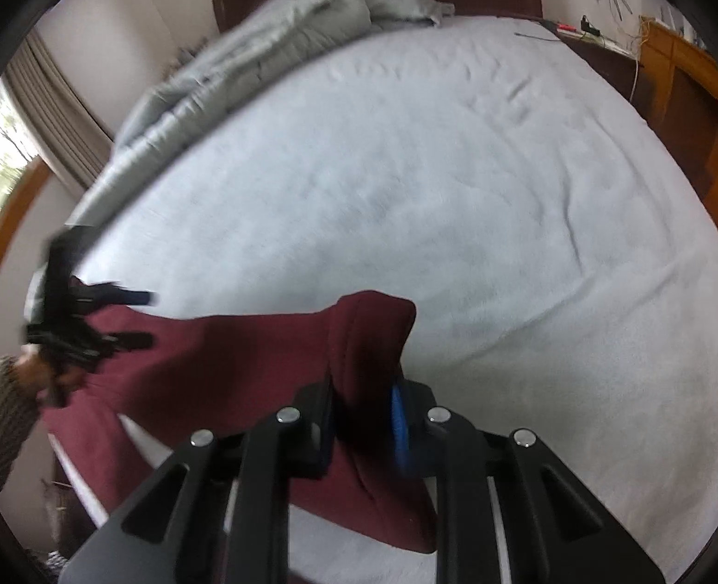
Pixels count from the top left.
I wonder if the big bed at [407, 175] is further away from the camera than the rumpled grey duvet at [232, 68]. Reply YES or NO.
NO
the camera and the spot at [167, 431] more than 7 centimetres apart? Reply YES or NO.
YES
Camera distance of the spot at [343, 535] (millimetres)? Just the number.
155
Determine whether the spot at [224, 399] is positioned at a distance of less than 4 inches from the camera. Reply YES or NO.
NO
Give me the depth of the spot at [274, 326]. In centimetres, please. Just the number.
18.9
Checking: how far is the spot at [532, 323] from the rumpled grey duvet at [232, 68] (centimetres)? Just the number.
99.4
